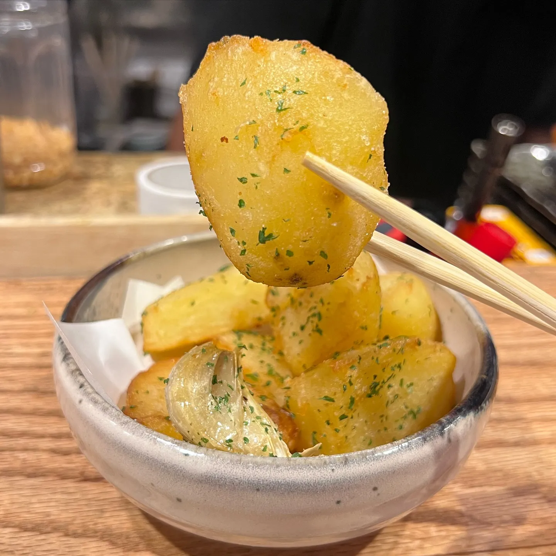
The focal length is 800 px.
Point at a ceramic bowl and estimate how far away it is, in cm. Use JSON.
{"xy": [266, 480], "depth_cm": 19.6}
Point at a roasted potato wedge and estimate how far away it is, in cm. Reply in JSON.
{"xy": [271, 149], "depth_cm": 19.9}
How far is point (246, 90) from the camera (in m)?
0.20
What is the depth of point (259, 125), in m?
0.20
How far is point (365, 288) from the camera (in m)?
0.25
